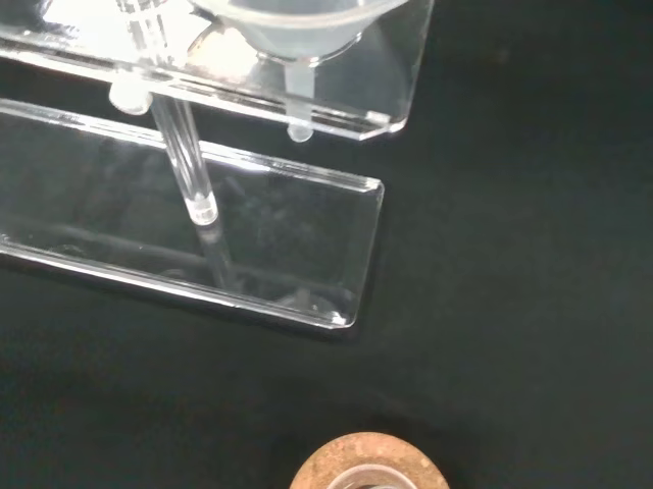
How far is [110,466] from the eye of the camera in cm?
30.6

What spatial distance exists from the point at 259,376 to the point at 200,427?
0.125 ft

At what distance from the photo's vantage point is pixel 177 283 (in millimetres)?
344

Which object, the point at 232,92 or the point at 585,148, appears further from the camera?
the point at 585,148

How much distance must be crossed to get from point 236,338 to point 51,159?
15.9 centimetres

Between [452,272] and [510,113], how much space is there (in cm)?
12.2

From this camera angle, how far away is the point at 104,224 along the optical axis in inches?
14.07

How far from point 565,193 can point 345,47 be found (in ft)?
0.792

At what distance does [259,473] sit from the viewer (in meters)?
0.307

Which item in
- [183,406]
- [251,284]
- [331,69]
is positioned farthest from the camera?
[251,284]

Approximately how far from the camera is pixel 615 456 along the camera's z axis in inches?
12.54

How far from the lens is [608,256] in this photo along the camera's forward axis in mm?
365

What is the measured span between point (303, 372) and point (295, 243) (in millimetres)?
74

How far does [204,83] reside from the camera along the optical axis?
7.61 inches

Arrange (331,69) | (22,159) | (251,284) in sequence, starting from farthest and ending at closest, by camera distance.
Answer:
(22,159) > (251,284) > (331,69)

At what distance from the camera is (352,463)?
28.5 cm

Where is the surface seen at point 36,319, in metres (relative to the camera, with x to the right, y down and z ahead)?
(-0.156, 0.040, 0.335)

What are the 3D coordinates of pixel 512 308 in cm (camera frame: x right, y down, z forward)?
(10.2, 3.5, 34.9)

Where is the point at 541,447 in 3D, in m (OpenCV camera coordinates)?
(0.107, 0.103, 0.318)

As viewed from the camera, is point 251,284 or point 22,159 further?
point 22,159

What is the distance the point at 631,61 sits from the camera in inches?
16.87

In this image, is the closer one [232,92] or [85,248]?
[232,92]

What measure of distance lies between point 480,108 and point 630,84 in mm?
105
